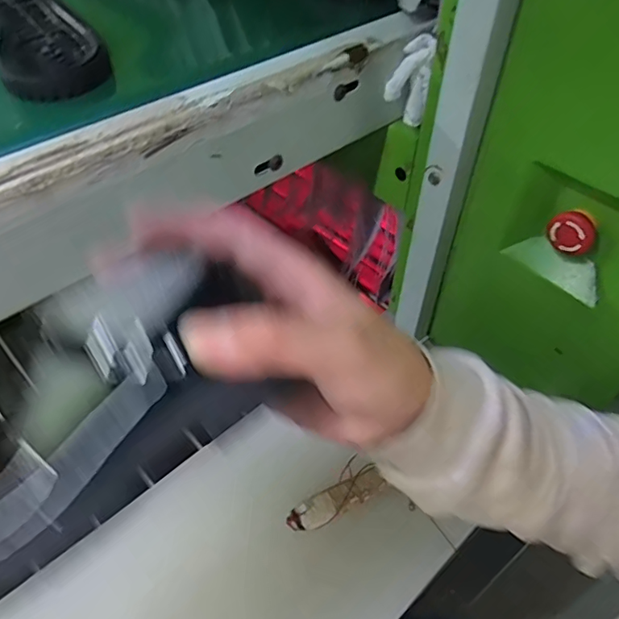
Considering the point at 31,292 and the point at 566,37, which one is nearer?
the point at 31,292

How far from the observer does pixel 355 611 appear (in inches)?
18.66

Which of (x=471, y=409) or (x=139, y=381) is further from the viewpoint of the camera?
(x=471, y=409)

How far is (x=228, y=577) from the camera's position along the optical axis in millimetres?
488

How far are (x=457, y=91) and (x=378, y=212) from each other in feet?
0.72

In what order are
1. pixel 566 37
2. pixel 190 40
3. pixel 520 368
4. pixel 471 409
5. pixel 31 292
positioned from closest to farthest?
pixel 471 409
pixel 31 292
pixel 566 37
pixel 520 368
pixel 190 40

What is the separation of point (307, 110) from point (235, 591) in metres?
0.43

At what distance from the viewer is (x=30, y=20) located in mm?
449

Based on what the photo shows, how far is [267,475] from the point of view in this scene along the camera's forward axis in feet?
1.71

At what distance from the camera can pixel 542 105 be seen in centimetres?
54.8

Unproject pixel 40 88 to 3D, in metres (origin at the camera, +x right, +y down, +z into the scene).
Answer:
(-0.194, -0.160, 0.377)

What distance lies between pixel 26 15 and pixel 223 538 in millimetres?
504

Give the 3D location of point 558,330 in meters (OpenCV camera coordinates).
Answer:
(0.233, 0.020, 0.487)

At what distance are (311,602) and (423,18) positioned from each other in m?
0.54

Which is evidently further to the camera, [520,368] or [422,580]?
[520,368]

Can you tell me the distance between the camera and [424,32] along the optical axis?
0.45 m

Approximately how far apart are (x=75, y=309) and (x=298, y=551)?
342mm

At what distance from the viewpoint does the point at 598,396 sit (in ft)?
1.64

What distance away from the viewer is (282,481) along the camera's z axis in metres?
0.52

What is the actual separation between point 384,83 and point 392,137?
59mm

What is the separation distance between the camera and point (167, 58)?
2.625 ft

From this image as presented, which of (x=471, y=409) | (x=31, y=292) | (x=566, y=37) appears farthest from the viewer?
(x=566, y=37)

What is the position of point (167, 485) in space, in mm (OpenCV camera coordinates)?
(-139, 172, 511)
